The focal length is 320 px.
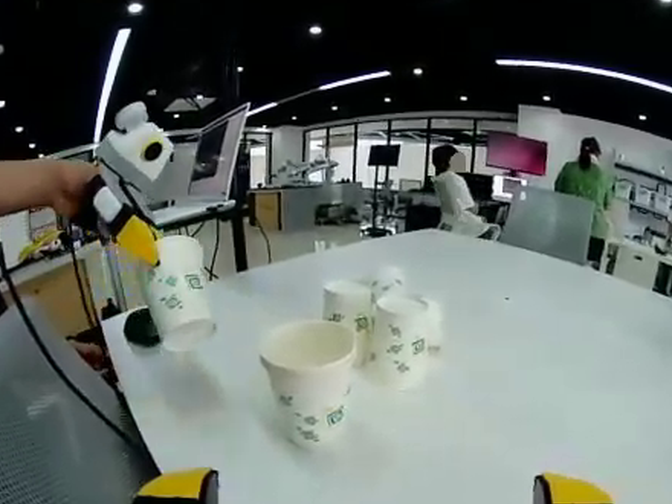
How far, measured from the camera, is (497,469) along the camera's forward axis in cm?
19.1

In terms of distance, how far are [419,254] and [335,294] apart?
23.16 inches

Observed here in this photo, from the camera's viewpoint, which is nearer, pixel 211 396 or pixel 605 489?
pixel 605 489

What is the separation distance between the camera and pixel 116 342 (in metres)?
0.417

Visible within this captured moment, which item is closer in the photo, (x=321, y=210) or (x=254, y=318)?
(x=254, y=318)

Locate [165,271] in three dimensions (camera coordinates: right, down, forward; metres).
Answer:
(-0.145, 0.009, 0.248)

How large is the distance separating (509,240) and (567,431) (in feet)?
4.795

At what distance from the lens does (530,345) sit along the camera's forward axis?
0.386 metres

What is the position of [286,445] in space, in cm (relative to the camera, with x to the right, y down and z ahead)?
(-4.7, 16.1, 23.6)

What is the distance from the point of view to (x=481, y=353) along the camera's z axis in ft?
1.223

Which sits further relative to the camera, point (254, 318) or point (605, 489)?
point (254, 318)

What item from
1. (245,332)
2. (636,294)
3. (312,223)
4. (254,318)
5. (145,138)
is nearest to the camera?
(145,138)

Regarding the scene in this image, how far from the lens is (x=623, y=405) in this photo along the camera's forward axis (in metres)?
0.233

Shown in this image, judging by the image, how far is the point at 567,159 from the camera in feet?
12.882

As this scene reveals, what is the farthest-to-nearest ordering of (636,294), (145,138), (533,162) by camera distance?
1. (533,162)
2. (636,294)
3. (145,138)

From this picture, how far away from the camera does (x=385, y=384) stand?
0.315 m

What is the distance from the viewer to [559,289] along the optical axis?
2.089 feet

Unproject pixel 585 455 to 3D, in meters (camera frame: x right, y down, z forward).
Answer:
(0.227, 0.173, 0.182)

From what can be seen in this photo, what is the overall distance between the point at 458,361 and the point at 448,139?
18.784ft

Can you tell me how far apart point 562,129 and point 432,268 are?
5.006 m

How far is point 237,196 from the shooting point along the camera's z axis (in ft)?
2.825

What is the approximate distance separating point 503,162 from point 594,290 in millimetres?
2493

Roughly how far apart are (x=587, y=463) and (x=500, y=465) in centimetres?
9.2
